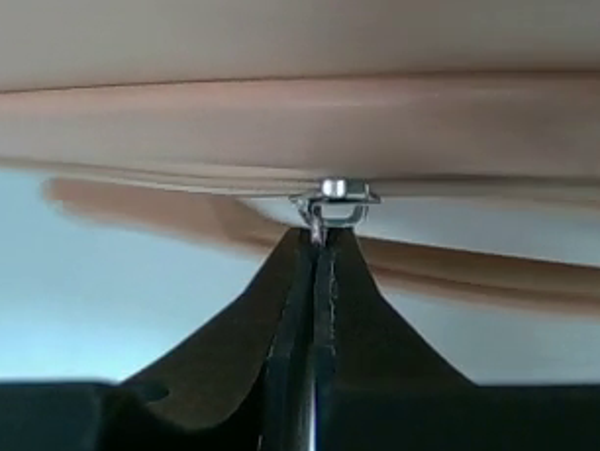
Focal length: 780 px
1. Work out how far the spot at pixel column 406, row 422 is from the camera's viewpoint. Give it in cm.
3.3 centimetres
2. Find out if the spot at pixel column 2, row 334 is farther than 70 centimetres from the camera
no
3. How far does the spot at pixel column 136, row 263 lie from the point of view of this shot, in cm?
27.1 centimetres
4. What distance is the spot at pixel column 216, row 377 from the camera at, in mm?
81 millimetres
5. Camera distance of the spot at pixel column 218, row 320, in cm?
10.0 centimetres
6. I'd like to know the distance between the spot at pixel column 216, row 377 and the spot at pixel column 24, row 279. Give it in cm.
22.4 centimetres
